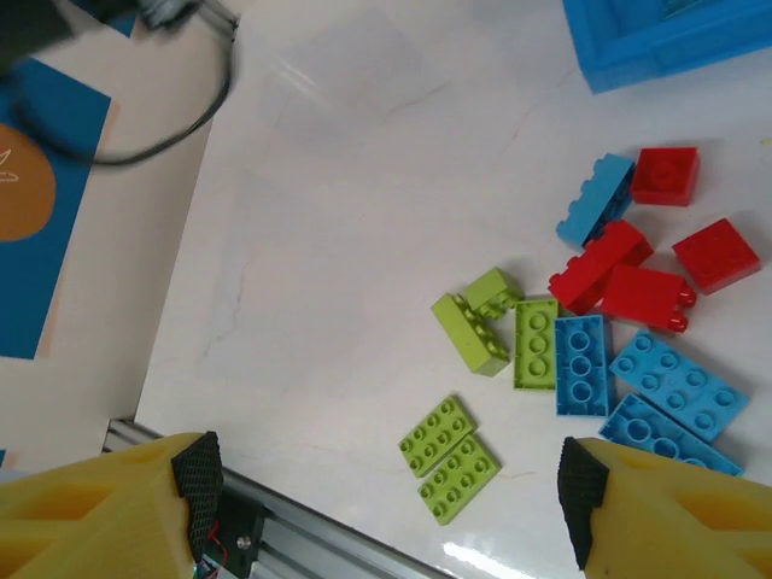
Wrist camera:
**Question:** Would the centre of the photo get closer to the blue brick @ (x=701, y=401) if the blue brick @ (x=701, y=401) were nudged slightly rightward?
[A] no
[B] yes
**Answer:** [A]

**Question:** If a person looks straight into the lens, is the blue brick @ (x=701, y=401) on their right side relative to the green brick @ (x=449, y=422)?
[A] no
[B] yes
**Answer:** [A]

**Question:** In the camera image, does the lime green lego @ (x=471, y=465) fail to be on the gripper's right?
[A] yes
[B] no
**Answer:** [B]

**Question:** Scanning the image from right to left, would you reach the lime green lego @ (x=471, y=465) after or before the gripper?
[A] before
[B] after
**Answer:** [A]

